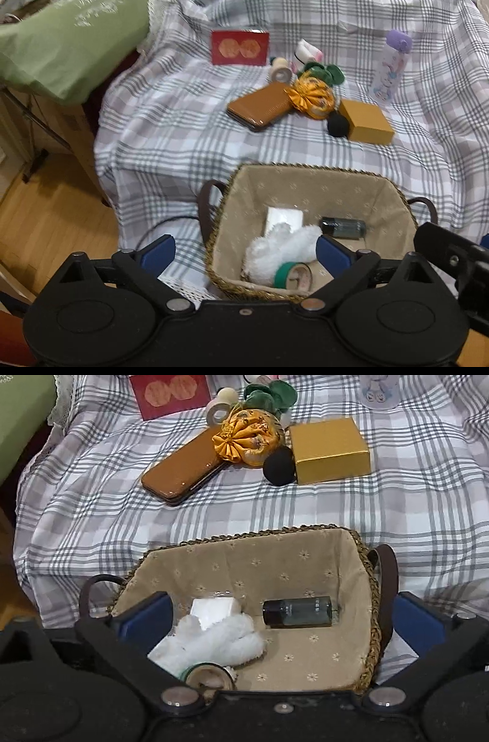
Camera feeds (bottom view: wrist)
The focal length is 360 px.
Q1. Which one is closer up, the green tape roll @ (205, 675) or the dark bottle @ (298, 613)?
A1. the green tape roll

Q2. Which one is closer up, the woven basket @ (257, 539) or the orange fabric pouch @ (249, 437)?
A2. the woven basket

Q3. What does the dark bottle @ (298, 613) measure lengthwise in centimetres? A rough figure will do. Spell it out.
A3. seven centimetres

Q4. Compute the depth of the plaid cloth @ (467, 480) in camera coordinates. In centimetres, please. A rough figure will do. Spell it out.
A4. thirty-four centimetres

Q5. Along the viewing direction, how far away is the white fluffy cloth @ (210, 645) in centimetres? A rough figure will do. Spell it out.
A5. thirty centimetres

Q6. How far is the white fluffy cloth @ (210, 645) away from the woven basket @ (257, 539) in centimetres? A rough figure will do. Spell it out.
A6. eleven centimetres

